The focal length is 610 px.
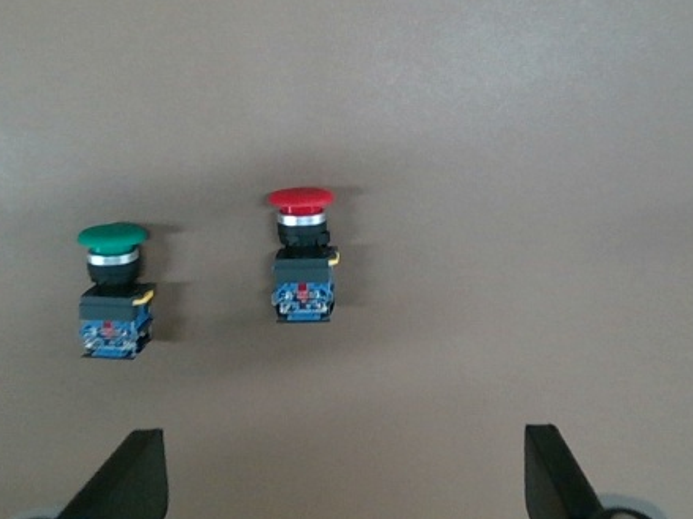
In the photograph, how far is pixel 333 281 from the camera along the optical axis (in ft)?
1.26

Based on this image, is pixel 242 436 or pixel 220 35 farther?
pixel 242 436

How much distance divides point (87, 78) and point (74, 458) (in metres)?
0.25

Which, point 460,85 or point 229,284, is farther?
point 229,284

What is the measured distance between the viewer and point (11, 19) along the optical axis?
368 millimetres

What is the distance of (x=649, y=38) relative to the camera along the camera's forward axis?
1.142 ft

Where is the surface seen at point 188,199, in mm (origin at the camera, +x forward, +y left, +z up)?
(389, 98, 38)

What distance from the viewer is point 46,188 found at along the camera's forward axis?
39.2cm

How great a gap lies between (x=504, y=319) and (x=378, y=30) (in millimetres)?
198

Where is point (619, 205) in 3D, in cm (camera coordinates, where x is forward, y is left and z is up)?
(37.2, -17.2, 3.4)

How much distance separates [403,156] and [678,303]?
0.20 metres

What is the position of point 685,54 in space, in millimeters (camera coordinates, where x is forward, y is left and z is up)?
(349, -206, 124)

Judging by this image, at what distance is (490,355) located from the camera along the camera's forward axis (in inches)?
15.75

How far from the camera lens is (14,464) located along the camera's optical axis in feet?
1.43

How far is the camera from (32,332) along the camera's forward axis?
414 mm

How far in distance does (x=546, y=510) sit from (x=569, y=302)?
28.0 cm

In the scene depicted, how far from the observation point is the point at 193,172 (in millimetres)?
384

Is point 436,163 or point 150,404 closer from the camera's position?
point 436,163

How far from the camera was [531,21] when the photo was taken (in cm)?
35.0

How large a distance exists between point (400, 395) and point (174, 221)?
18.4 cm

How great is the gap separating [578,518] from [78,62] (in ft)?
1.22
